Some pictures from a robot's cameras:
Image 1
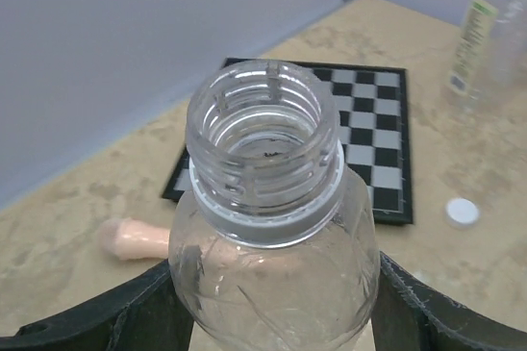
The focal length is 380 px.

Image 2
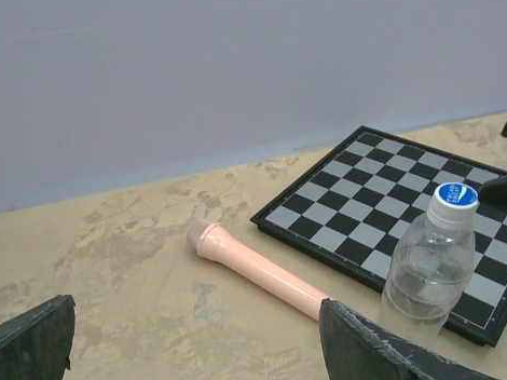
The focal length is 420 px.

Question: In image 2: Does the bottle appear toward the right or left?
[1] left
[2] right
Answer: [2] right

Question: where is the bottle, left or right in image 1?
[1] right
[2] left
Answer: [1] right

